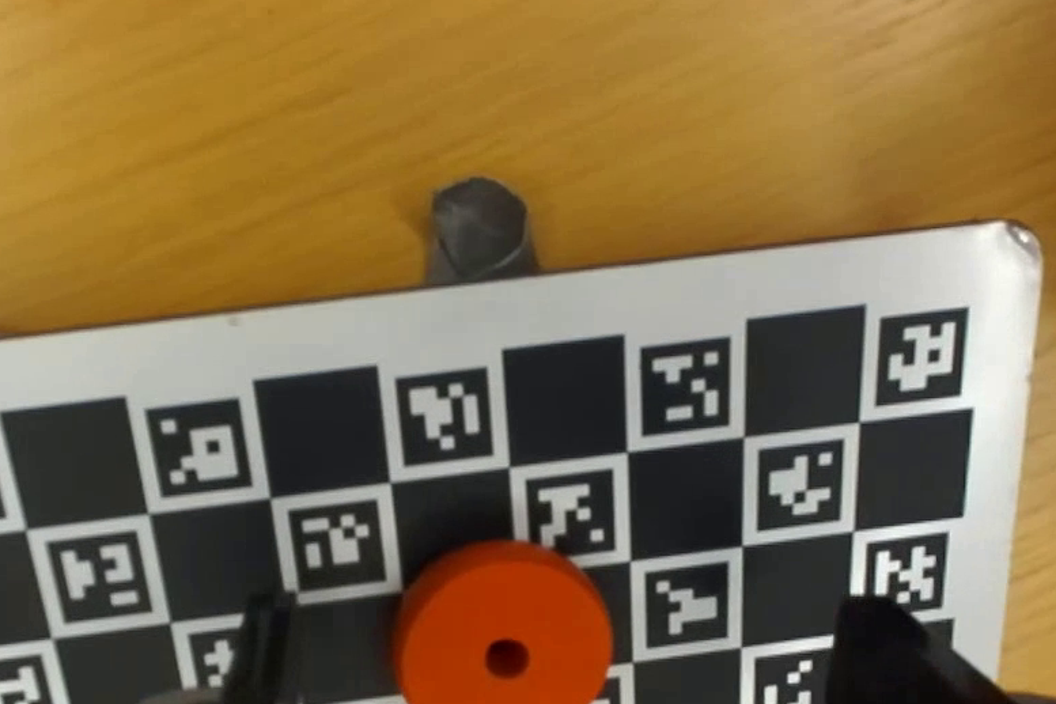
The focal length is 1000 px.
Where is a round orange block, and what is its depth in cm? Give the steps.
Position in the image: (500, 625)
Opposite edges: (393, 645), (610, 645)
Size in the image = 610 - 393 = 217 px
Actual size ≈ 3.6 cm
Distance from the camera = focal length × actual size / size in the image = 1000 × 3.6 / 217 = 16.6 cm
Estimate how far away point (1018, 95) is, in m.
0.175
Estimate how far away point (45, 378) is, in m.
0.155
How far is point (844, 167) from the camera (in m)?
0.175
